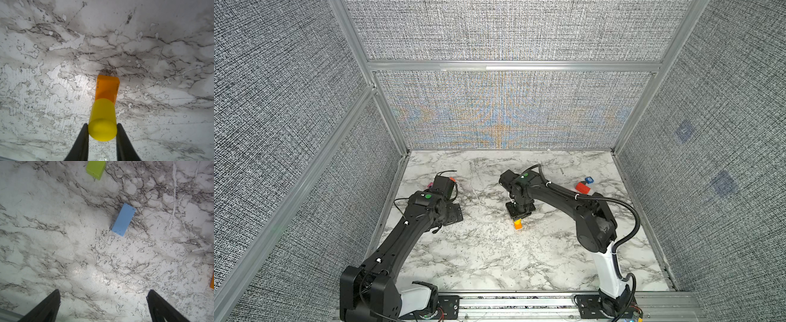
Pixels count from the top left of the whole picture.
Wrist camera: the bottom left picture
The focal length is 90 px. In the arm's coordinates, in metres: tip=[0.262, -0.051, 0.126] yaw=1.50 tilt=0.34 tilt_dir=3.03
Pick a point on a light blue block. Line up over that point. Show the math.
Light blue block: pixel (123, 219)
Spot straight below the gripper: (101, 259)
Gap right in the picture ≈ 0.047 m
Gap up in the picture ≈ 0.085 m
Picture right, in the arm's axes = (cos(yaw), sin(yaw)) = (cos(1.50), sin(1.50)) = (0.071, 0.997)
Picture up, in the arm's axes = (-sin(yaw), cos(yaw)) = (-0.997, 0.071)
Move = gap right × picture right + gap up × picture up = 0.047 × (0.071, 0.997) + 0.085 × (-0.997, 0.071) = (-0.081, 0.053) m
New position = tip + move = (0.262, -0.051) + (-0.081, 0.053) = (0.181, 0.002) m
Length of the move = √((-0.081)² + 0.053²) = 0.097 m
Already lined up (within 0.02 m)? 0.097 ≥ 0.02, so no
